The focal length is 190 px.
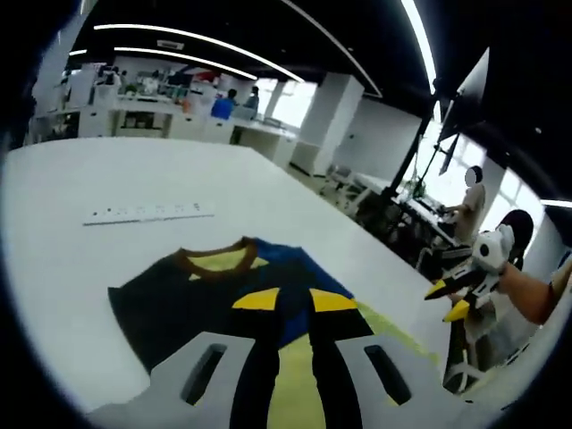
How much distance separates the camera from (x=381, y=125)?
3.828 meters

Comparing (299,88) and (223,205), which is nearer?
(223,205)

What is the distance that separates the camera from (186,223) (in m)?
0.308

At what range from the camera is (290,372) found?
15.8 cm

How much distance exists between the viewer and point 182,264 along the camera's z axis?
8.84 inches

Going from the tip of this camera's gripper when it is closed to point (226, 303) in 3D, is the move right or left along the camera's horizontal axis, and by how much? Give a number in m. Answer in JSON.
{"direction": "left", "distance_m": 0.083}

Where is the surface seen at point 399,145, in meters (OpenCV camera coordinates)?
(2.390, -1.496, 3.632)

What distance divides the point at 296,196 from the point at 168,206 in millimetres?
398

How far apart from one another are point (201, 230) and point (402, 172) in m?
0.740

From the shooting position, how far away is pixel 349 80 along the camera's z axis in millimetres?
3137

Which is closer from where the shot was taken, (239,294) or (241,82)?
(239,294)

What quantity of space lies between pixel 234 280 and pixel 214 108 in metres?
2.336

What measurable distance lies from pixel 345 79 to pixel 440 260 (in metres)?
3.736

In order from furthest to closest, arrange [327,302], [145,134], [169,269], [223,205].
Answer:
[145,134] > [223,205] > [169,269] > [327,302]

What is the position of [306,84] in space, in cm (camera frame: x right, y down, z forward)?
(33.5, -354.9, 445.6)

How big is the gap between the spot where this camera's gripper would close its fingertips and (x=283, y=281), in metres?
0.168

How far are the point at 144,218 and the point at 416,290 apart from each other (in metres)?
0.632

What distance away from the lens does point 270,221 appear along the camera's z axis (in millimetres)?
430

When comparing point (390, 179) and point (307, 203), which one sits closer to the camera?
point (307, 203)

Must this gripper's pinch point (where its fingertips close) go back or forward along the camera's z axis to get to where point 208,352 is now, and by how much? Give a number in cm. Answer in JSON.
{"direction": "back", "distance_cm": 7.3}

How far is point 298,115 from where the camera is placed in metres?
4.629

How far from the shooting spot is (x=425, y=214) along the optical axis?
0.592 meters

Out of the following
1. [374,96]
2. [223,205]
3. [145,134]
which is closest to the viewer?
[223,205]

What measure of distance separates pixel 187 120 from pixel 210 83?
13.734ft

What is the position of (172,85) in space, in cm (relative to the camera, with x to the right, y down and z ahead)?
(-343.1, -357.1, 366.1)

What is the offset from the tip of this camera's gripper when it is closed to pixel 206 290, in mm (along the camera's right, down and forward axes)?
(-110, 51, 88)

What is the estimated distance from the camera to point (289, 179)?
0.758m
